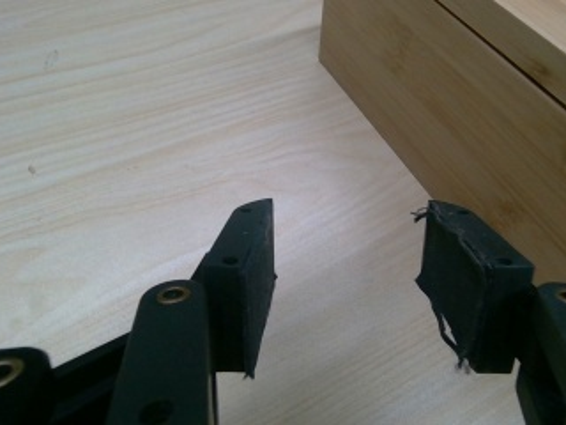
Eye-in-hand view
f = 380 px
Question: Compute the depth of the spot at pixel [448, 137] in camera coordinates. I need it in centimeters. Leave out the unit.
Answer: 14.9

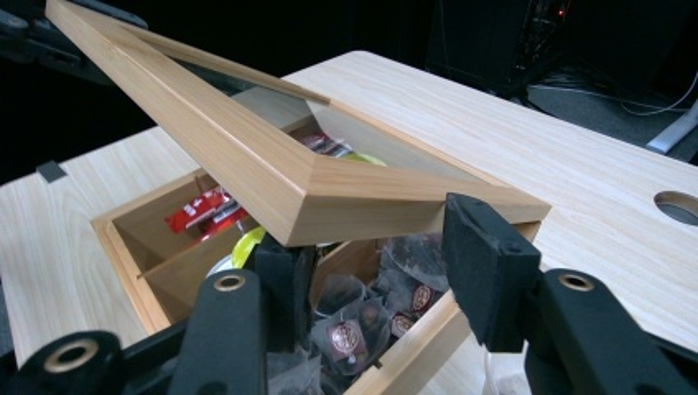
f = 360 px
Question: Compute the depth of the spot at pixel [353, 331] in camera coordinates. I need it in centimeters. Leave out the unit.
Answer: 20.7

